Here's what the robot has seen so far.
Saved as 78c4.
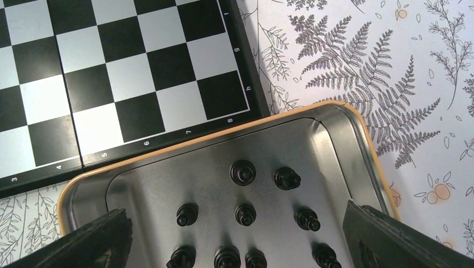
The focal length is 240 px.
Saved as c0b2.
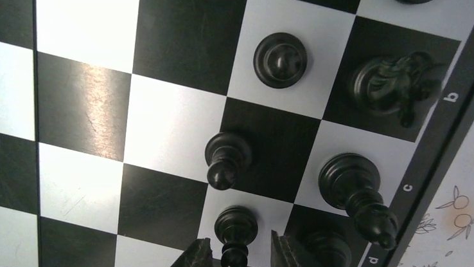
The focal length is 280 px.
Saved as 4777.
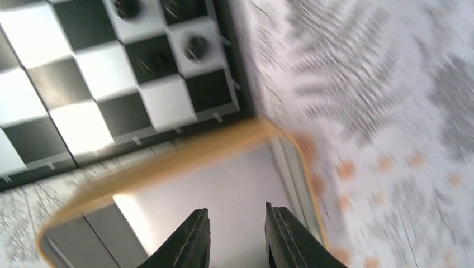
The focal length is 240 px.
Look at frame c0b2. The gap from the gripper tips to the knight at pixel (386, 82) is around 2.7 in.
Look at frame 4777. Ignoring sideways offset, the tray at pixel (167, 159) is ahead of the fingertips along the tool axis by 3.1 in.
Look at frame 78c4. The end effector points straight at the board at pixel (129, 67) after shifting 3.5 in to the left and 1.6 in up.
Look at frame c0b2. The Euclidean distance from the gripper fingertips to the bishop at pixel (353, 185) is 1.7 in.
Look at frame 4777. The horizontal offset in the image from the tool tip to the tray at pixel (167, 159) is 2.2 in to the left.
